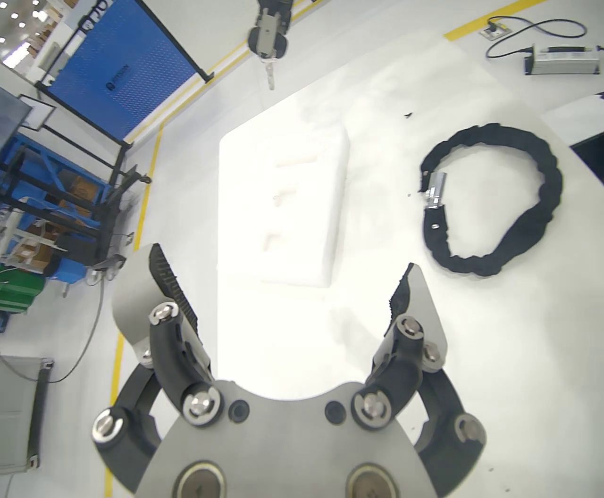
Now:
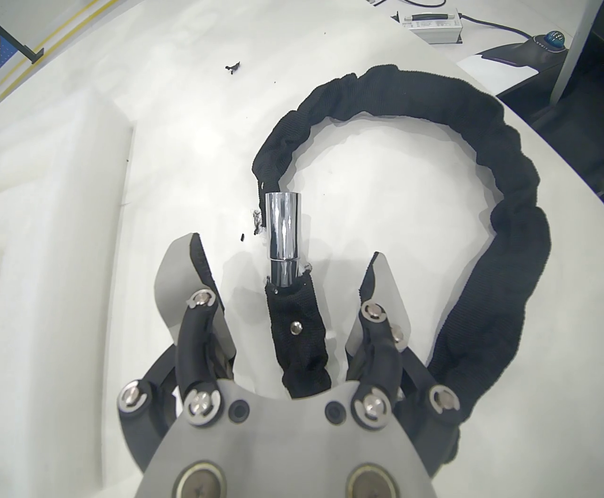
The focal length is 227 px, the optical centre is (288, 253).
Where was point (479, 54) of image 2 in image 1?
[599, 95]
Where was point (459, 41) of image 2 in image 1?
[596, 72]
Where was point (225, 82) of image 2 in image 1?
[403, 122]
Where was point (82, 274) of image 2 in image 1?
[336, 201]
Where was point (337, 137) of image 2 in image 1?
[465, 153]
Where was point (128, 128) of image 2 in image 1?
[348, 143]
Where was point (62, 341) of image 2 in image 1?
[331, 222]
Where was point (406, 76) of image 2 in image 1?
[505, 129]
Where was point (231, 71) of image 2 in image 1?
[407, 117]
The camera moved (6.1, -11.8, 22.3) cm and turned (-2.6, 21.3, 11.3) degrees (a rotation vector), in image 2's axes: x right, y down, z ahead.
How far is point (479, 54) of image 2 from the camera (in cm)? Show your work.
Match in image 1: (599, 95)
Lens distortion: too large to triangulate
Estimated depth ≈ 46.5 cm
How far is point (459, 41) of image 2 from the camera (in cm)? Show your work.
Match in image 1: (596, 72)
Lens distortion: too large to triangulate
Estimated depth ≈ 88.7 cm
